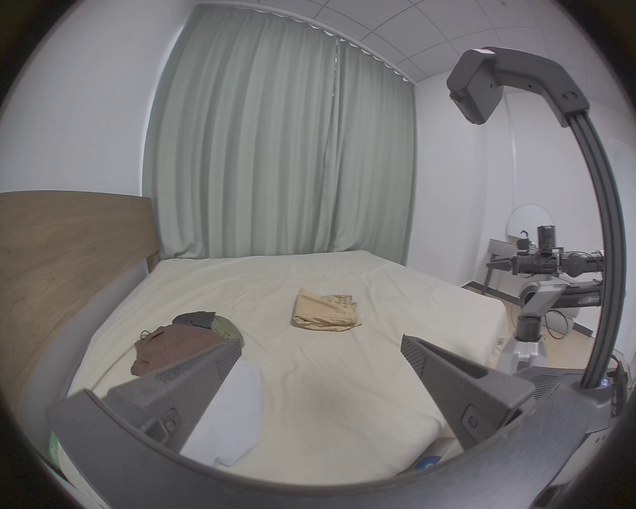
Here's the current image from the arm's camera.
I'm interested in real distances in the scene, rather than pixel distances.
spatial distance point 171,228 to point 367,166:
74.0 inches.
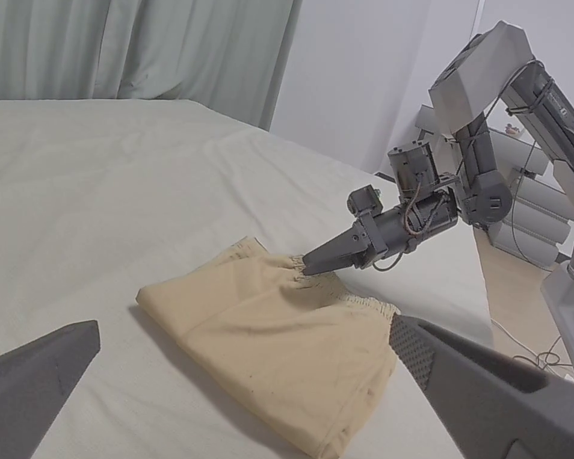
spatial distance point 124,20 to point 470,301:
56.8 inches.
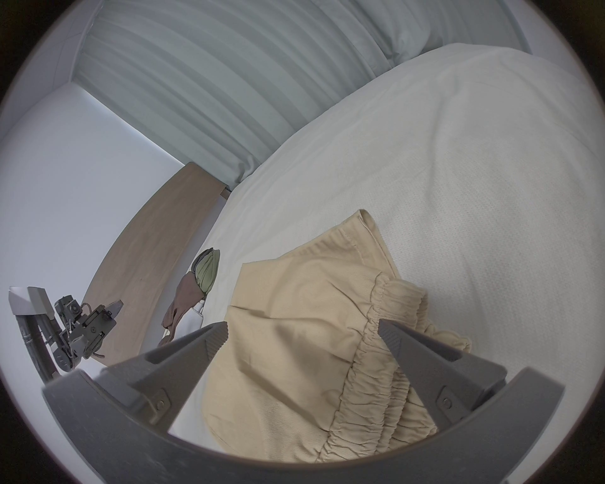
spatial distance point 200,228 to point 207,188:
14.3 inches.
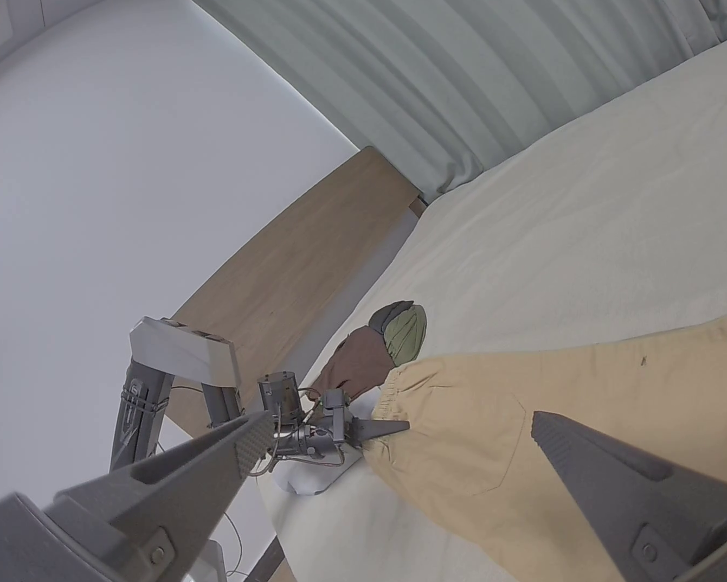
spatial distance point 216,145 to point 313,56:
25.5 inches.
